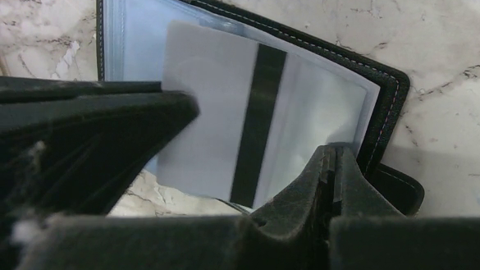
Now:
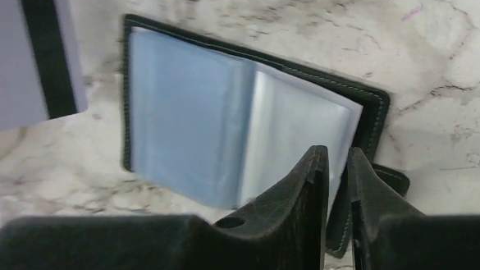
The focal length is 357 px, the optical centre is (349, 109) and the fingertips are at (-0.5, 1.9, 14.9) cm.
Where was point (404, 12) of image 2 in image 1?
out of view
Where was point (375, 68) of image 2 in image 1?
[392, 37]
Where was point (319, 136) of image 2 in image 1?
[318, 123]
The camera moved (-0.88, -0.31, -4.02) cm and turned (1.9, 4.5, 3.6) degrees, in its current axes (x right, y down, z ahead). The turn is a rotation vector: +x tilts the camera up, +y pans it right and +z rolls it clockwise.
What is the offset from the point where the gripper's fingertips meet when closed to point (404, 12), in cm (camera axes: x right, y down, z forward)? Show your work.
Match in image 1: out of view, so can't triangulate
Estimated depth ≈ 16.3 cm
Right of the camera = (x - centre x) * depth / focal length = (404 - 349) * 16.3 / 357 = 2.5 cm
Down from the camera = (y - centre y) * depth / focal length = (12 - 109) * 16.3 / 357 = -4.4 cm
From the fingertips = (right, down, depth) - fingertips = (2.5, -4.4, 16.3) - (-0.5, 1.9, 14.9) = (3.0, -6.3, 1.4) cm
Between the fingers? no
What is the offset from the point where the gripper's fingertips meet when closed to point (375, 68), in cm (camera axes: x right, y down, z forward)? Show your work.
Match in image 1: (392, 37)
Lens distortion: small
With the camera's turn undone = (392, 37) rotated by (-1.9, -4.5, -3.6) degrees = (359, 48)
Shift in y = 48 - 68 = -20 px
Pixels from centre = 48 - 109 = -61 px
Depth = (focal length * move down - pixels from centre * move ahead) / shift = (357 * (-0.31) - (-61) * (-4.02)) / (-20) = (-110.67 - 245.22) / (-20) = -355.89 / (-20) = 17.8 cm
Right of the camera = (x - centre x) * depth / focal length = (375 - 349) * 17.8 / 357 = 1.3 cm
Down from the camera = (y - centre y) * depth / focal length = (68 - 109) * 17.8 / 357 = -2.0 cm
From the fingertips = (right, down, depth) - fingertips = (1.3, -2.0, 17.8) - (-0.5, 1.9, 14.9) = (1.8, -3.9, 2.9) cm
Between the fingers? no
